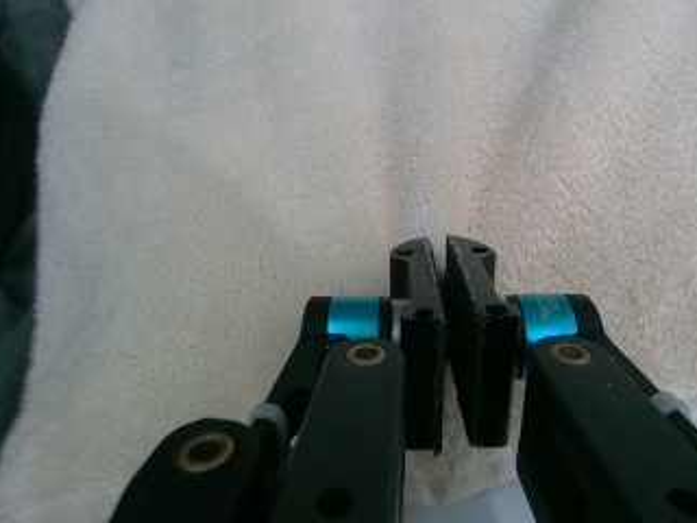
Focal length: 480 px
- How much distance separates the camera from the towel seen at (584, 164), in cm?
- 13.6 cm
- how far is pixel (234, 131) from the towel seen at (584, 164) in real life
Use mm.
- 120 mm
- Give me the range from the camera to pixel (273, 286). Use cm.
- 15.1 cm
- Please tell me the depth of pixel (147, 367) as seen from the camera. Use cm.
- 14.2 cm
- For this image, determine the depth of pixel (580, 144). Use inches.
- 5.5 in
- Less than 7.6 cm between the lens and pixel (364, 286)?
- no
